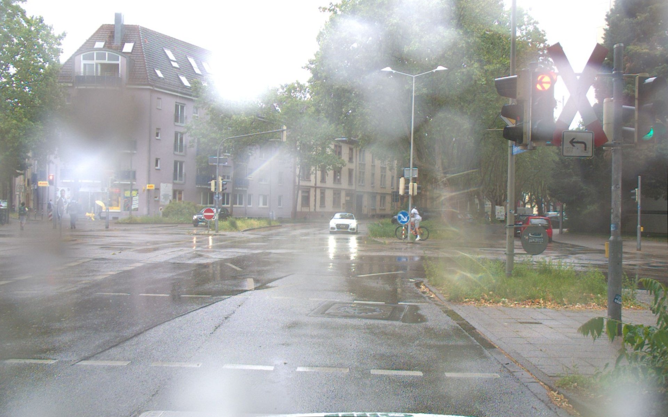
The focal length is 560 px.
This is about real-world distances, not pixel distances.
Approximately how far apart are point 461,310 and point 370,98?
26791 millimetres

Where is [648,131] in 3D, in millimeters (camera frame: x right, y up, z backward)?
(3768, 853, -6843)

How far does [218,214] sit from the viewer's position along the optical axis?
106 feet

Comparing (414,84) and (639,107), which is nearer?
(639,107)

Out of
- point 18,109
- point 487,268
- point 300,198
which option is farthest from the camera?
point 300,198

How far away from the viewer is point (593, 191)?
3947cm

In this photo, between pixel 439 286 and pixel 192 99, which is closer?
pixel 439 286

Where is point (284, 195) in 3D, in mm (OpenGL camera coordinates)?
(-6986, 1164, -71273)

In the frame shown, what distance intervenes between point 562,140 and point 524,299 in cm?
321

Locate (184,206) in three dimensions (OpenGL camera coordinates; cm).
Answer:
(-1347, -9, -4884)

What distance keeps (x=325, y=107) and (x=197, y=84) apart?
82.6 ft

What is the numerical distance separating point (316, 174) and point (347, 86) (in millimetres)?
39170

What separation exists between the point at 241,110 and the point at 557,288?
46.1 m

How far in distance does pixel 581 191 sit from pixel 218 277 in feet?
87.1

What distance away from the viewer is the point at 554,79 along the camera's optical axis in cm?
700

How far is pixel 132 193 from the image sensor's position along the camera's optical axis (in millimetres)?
44799

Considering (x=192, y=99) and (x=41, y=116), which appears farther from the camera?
(x=192, y=99)

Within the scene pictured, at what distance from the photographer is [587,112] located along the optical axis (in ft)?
23.1

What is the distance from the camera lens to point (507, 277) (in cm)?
1120

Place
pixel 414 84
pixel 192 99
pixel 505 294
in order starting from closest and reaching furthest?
pixel 505 294 < pixel 414 84 < pixel 192 99

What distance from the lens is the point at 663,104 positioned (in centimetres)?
677

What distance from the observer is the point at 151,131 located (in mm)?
52911

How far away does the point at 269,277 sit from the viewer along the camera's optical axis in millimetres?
11528
